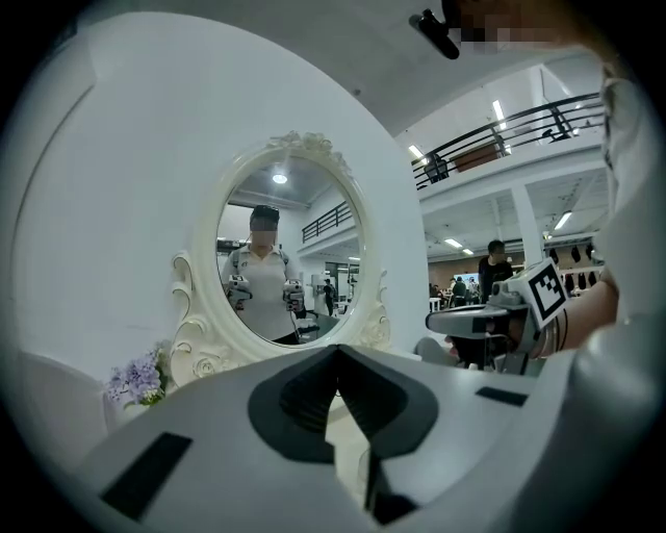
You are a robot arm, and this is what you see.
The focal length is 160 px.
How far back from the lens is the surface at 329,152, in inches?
17.8 in

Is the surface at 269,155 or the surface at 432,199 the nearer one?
The surface at 269,155

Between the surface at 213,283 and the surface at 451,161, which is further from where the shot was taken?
The surface at 451,161

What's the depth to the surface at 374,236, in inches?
22.0 in

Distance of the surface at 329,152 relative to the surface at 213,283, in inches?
19.9 in

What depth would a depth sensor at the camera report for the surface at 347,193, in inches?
20.7 in

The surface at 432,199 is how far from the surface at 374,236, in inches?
111.7 in

